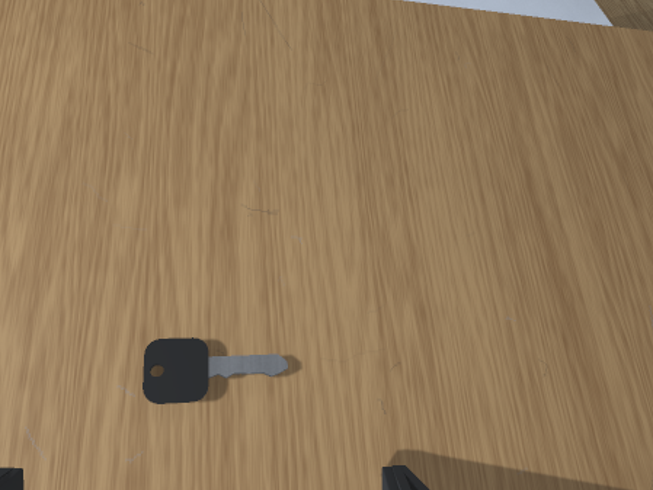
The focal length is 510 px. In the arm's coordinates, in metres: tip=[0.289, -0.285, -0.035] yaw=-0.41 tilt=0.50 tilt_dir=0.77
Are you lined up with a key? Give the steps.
Key: at (195, 368)
Spot straight below the gripper: (201, 478)
Offset right in the image ≈ -0.005 m
Offset up in the image ≈ 0.032 m
Image right, in the arm's axes = (cos(yaw), sin(yaw)) = (cos(-0.41), sin(-0.41)) = (0.917, -0.399)
Image up, in the arm's axes = (-sin(yaw), cos(yaw)) = (0.399, 0.917)
Move = offset right * image right + offset up * image up = -0.005 * (0.917, -0.399) + 0.032 * (0.399, 0.917) = (0.008, 0.031) m
Goal = tip + move = (0.289, -0.285) + (0.008, 0.031) = (0.297, -0.254) m
Length of the move = sqrt(0.008^2 + 0.031^2) = 0.032 m
Lined up (within 0.02 m)? 0.032 >= 0.02, so no
